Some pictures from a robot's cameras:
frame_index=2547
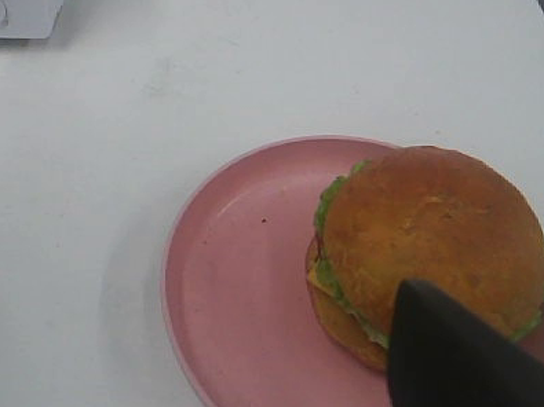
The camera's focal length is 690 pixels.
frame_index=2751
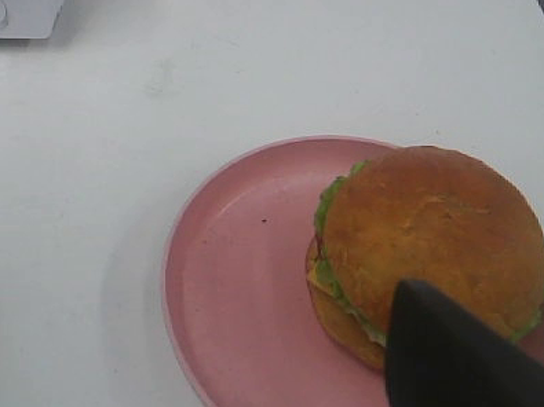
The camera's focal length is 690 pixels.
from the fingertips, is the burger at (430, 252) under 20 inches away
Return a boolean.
True

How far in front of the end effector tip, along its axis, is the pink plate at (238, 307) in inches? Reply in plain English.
Along the tool axis, the pink plate at (238, 307) sits beyond the tool tip by 8.7 inches.

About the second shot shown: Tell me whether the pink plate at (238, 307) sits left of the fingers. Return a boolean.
False

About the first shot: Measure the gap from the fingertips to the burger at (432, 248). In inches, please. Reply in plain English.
The burger at (432, 248) is located 8.0 inches from the end effector's fingertips.

